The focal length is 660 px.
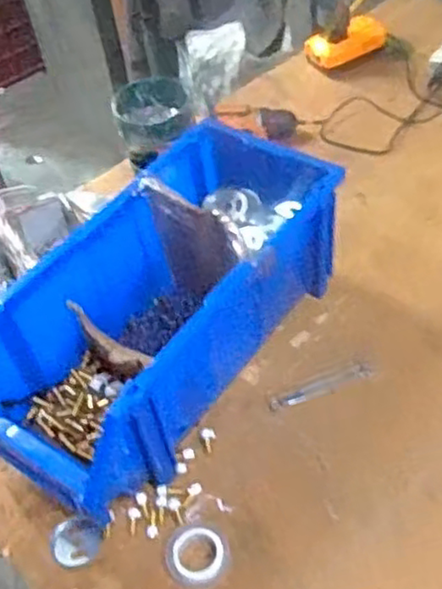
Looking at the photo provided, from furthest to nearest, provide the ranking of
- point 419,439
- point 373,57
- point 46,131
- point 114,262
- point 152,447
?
point 46,131 → point 373,57 → point 114,262 → point 419,439 → point 152,447

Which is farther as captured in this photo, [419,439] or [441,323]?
[441,323]

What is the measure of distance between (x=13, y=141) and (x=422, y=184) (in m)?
1.822

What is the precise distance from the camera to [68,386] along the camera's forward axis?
771 millimetres

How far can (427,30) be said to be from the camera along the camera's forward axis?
1347 millimetres

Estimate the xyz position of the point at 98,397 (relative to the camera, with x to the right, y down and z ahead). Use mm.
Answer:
(-140, 118, 759)

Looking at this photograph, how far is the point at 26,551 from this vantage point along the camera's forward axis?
0.681m

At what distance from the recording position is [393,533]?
652 mm

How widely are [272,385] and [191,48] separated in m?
0.966

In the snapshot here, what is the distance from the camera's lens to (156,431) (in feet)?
2.105

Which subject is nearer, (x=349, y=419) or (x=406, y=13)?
(x=349, y=419)

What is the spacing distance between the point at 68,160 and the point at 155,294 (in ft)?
5.885

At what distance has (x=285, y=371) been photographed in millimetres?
790

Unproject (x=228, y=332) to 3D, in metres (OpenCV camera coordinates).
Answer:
(0.008, 0.041, 0.706)

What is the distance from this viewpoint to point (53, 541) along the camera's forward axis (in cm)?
67.2

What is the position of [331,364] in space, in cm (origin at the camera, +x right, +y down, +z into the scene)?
(13.3, 8.4, 78.9)

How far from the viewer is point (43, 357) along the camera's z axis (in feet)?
2.454

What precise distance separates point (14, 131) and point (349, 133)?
168.2cm

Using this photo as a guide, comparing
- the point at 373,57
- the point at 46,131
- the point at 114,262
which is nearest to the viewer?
the point at 114,262

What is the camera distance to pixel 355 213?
0.954m

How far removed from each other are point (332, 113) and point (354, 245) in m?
0.308

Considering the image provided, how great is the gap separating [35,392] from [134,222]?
0.743ft

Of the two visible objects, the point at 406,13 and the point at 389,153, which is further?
the point at 406,13
